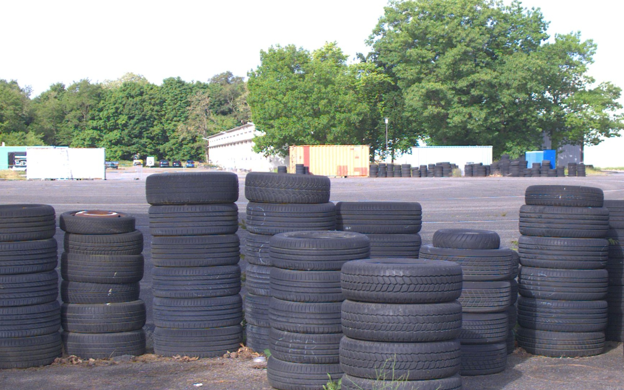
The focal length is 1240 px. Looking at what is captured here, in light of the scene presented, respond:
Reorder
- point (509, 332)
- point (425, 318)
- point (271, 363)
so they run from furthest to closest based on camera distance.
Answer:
point (271, 363)
point (509, 332)
point (425, 318)

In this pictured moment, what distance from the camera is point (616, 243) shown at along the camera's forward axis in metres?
9.02

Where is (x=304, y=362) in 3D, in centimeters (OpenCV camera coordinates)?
(-4, 99, 739)

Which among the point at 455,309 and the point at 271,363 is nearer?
the point at 455,309

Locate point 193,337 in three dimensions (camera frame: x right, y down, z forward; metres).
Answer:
(-0.83, 1.00, 8.72)

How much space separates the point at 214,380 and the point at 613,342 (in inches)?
115

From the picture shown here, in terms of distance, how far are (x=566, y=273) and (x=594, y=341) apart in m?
0.51

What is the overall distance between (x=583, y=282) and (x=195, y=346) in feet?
9.12

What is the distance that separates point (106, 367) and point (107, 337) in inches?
8.4

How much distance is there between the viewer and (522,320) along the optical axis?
8.87 metres

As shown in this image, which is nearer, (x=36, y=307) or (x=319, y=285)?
(x=319, y=285)

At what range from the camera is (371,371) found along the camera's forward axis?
6630mm

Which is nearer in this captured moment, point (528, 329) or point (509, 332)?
point (509, 332)

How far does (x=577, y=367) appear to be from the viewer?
8642 millimetres

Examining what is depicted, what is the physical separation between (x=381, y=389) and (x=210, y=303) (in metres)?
2.49

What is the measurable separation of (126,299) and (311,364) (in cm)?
188

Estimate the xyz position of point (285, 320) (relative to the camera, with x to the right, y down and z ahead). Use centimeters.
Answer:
(-16, 75, 747)

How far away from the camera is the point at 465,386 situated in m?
6.69

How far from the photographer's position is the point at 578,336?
28.4 feet

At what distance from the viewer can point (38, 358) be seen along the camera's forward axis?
8433 millimetres

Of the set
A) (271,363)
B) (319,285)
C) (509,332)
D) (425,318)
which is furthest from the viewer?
(271,363)

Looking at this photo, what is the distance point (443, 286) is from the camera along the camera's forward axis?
6598mm

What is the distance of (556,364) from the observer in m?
8.78
